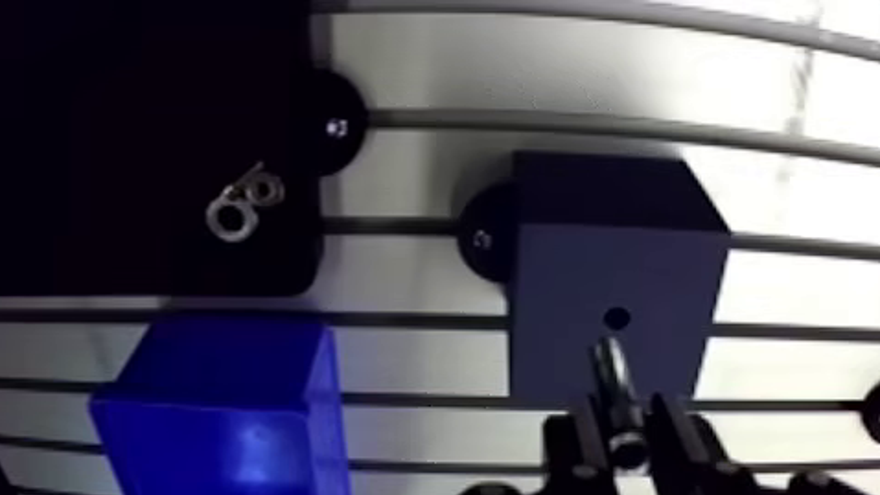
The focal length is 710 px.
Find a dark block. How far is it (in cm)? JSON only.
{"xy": [625, 236], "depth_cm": 23.3}
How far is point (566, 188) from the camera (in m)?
0.254
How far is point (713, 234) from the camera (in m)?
0.233
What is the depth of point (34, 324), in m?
0.333
